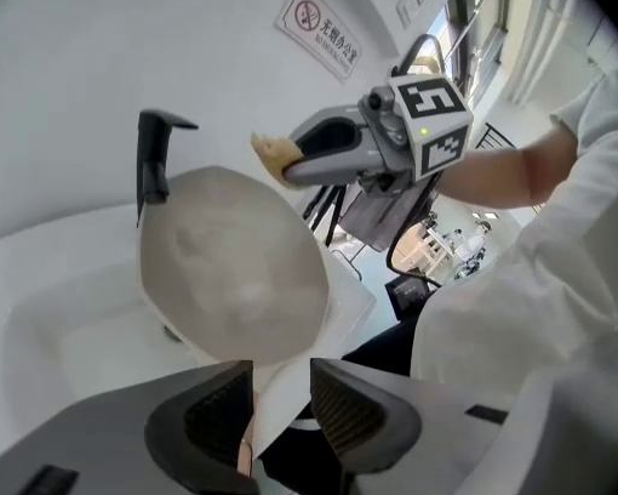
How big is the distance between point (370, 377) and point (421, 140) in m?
0.178

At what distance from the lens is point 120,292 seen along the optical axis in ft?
0.613

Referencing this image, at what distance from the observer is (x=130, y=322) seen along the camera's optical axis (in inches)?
7.71

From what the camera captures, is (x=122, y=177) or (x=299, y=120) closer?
(x=122, y=177)

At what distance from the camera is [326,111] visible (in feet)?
0.646

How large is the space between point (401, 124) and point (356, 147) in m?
0.051

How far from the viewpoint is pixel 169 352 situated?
207mm

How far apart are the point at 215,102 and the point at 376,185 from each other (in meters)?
0.308

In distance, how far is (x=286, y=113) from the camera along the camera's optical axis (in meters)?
0.381

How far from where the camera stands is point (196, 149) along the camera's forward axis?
0.296 m

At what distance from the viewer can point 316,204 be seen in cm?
67.2

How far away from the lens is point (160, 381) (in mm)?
50

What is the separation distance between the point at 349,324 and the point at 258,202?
0.302 metres

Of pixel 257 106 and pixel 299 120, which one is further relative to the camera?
pixel 299 120

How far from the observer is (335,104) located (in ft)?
1.474

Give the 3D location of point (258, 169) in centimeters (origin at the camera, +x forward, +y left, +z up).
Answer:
(44.2, 12.4, 20.3)

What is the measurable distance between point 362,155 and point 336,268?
0.964 ft

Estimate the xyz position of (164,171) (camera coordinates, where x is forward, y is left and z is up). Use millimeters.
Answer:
(176, 173, 99)

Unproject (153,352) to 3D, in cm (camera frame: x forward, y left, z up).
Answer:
(19.3, 24.0, -16.1)

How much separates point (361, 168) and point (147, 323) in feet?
1.244

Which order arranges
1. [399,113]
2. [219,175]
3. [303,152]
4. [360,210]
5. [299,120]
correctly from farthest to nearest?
[360,210] > [299,120] > [219,175] > [303,152] > [399,113]

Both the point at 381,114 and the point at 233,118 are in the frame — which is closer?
the point at 381,114

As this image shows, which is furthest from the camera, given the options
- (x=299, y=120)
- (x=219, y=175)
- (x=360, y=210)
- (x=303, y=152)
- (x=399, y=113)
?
(x=360, y=210)
